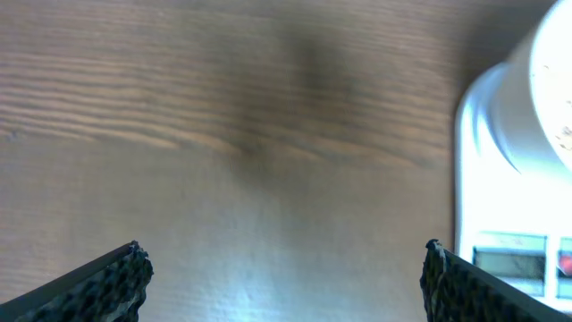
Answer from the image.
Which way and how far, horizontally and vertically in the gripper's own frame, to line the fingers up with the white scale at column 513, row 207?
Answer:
19.4 cm right / 7.2 cm down.
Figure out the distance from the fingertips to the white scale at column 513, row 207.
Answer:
24.6 cm.
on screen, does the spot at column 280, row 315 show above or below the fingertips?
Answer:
Below.
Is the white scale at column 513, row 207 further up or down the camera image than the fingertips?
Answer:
Up.
